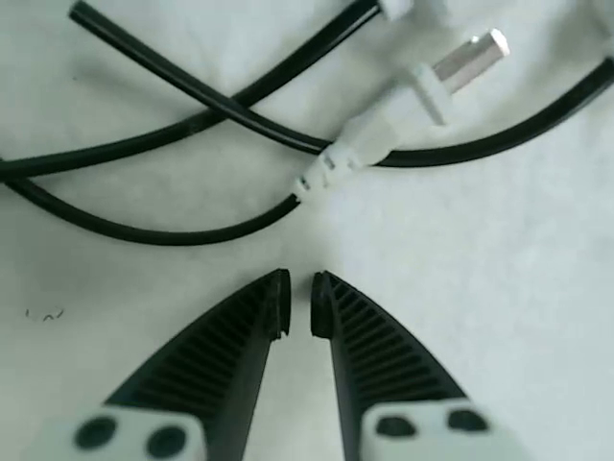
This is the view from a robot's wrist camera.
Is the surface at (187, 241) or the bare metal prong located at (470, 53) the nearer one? Looks like the bare metal prong located at (470, 53).
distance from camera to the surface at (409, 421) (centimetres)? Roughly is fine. It's roughly 7 cm from the lens.
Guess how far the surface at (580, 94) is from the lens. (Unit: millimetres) 96 mm, roughly.
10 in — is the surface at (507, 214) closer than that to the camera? Yes
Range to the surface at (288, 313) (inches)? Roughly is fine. 5 in, roughly.
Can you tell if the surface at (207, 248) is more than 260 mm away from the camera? No
